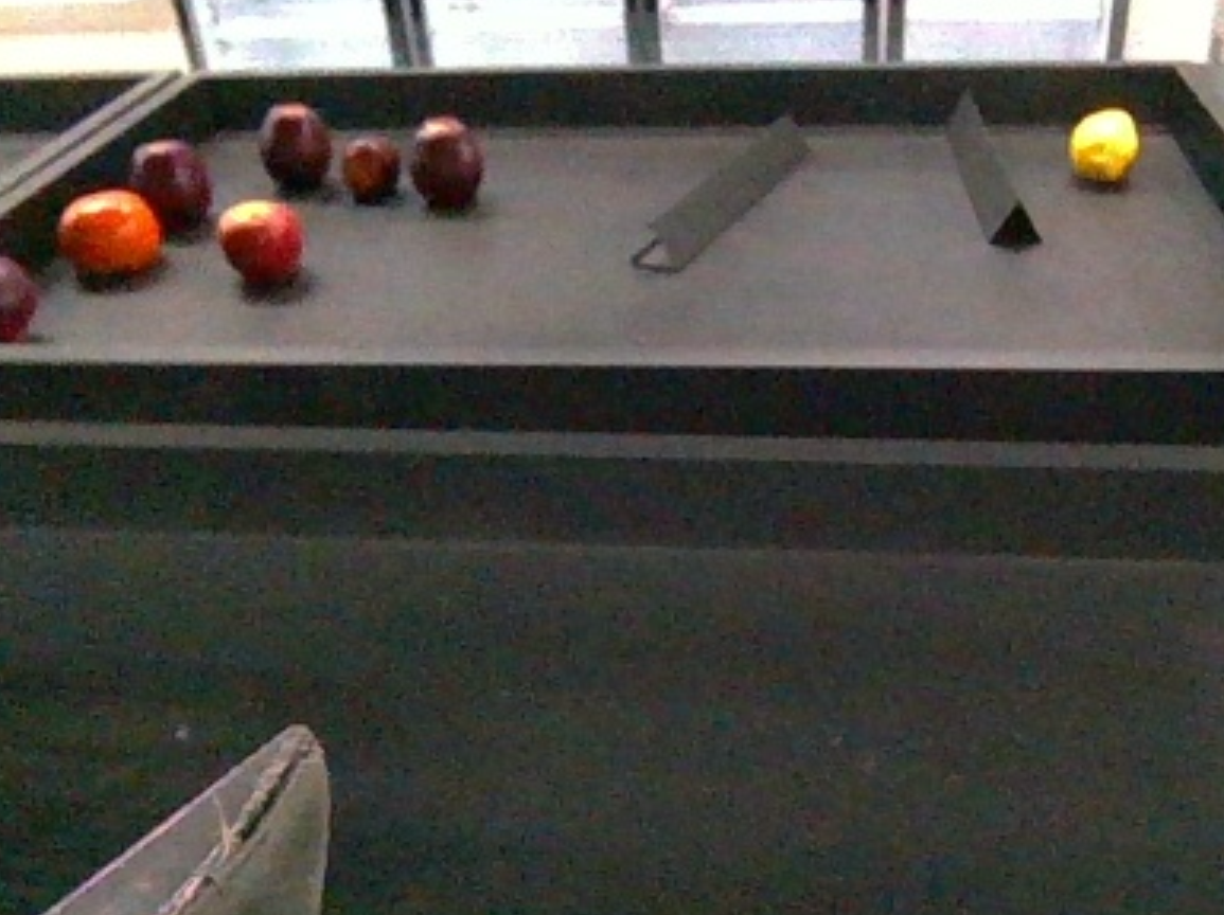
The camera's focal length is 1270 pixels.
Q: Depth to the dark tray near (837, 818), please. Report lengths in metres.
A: 0.623
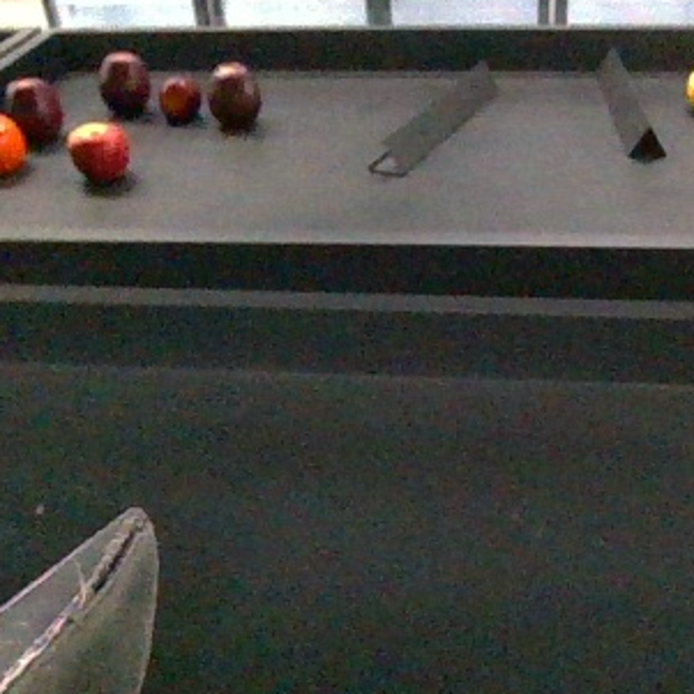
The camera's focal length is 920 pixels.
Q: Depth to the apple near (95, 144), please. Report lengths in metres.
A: 1.125
